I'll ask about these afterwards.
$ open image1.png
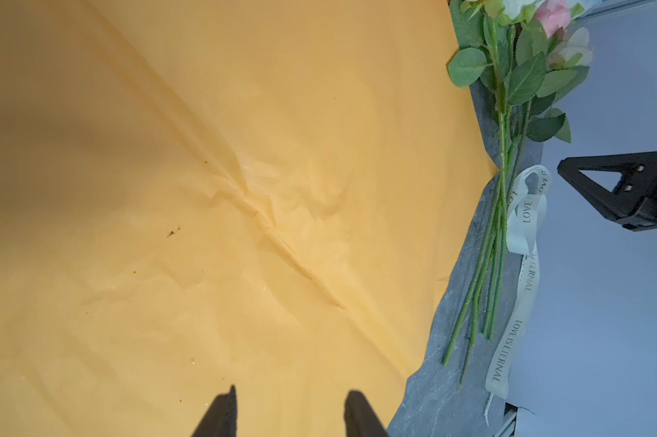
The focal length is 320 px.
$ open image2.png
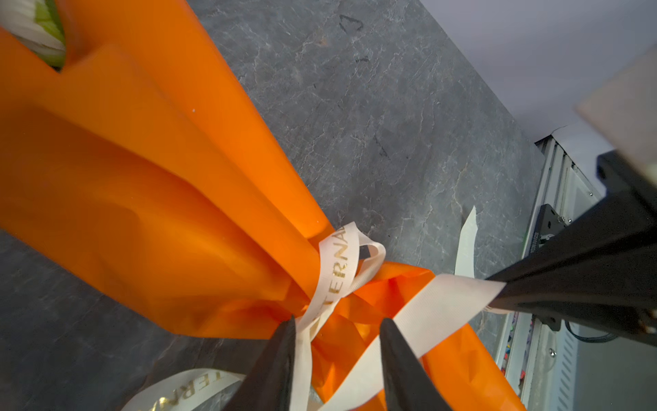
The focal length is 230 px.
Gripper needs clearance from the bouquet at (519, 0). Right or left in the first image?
Left.
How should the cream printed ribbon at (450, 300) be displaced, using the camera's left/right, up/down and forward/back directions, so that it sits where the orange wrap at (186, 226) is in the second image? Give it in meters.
Left by 0.132 m; up by 0.041 m; back by 0.025 m.
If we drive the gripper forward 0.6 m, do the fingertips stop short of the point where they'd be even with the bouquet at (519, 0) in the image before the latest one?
No.
